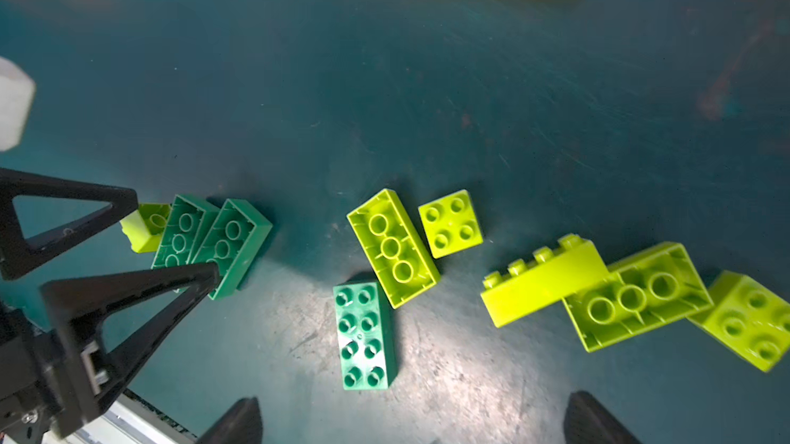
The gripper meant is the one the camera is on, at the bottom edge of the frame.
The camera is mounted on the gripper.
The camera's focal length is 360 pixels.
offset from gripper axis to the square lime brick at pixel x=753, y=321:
Right: 173 millimeters; down: 32 millimeters.
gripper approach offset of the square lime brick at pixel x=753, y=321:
80 millimeters.
